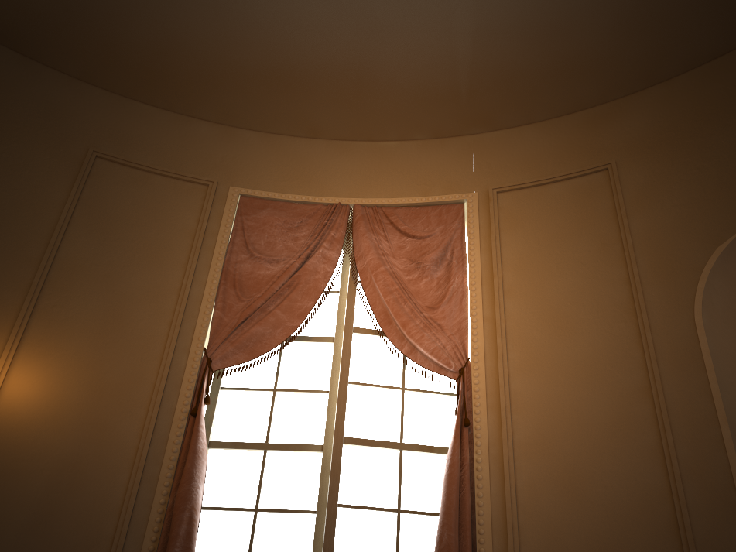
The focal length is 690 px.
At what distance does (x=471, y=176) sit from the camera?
4.03 metres

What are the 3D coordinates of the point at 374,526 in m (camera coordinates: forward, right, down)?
(3.00, 0.03, 1.11)

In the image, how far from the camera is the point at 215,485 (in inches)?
127

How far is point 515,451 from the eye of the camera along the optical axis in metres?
2.94

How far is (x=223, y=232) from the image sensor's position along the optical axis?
12.5 feet

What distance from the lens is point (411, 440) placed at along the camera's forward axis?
3.27 metres

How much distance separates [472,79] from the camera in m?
3.92

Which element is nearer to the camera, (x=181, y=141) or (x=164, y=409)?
(x=164, y=409)

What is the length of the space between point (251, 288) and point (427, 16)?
1687 millimetres

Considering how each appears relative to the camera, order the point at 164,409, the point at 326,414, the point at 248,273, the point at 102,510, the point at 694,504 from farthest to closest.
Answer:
the point at 248,273
the point at 326,414
the point at 164,409
the point at 102,510
the point at 694,504

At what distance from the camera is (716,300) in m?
3.09

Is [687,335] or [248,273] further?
[248,273]

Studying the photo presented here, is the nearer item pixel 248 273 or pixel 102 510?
pixel 102 510

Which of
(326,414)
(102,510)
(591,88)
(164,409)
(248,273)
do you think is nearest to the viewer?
(102,510)

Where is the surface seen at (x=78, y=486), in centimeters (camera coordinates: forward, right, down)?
(288, -121, 88)

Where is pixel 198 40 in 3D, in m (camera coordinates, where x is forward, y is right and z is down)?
(3.85, -0.92, -1.28)

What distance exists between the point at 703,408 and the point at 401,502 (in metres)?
1.36

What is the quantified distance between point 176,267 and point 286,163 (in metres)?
0.99

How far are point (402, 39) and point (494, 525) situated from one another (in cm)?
252

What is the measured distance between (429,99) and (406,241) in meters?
0.88

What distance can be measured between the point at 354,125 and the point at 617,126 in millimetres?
1534

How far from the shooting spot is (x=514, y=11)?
3.58m

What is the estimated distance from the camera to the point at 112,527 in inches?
111
